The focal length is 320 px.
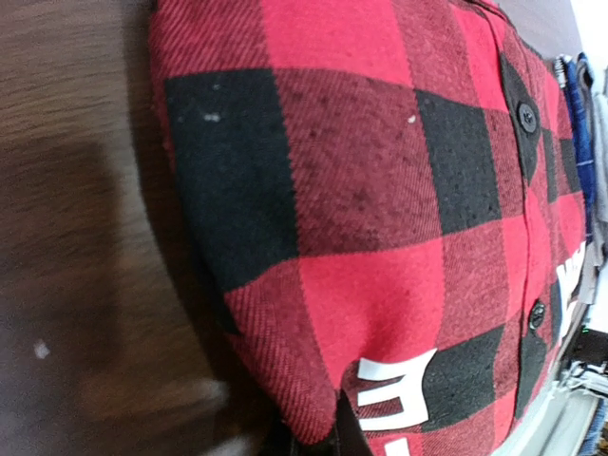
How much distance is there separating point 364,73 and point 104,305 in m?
0.08

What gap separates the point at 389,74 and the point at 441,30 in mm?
37

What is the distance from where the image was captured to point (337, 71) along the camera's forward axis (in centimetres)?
6.0

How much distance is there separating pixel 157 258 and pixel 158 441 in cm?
5.7

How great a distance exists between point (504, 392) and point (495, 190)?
3.34 inches

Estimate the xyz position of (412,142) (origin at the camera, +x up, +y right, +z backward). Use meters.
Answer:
(0.023, 0.024, -0.072)

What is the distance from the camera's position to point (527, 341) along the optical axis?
11.2 centimetres

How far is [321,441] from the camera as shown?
2.64 inches

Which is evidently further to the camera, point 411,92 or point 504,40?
point 504,40

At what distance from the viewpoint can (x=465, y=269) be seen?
8.4 cm

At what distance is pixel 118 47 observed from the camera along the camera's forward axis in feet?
0.20

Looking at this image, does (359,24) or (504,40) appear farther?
(504,40)

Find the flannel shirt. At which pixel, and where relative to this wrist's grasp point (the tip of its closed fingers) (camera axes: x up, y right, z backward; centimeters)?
[380, 238], offset (5.3, 1.4, 2.5)

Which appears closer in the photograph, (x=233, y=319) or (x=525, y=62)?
(x=233, y=319)

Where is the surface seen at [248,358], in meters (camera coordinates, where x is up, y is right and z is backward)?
(-0.026, -0.014, -0.065)

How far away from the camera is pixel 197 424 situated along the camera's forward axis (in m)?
0.08

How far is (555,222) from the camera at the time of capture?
0.13m

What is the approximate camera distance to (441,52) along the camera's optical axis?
0.08 metres
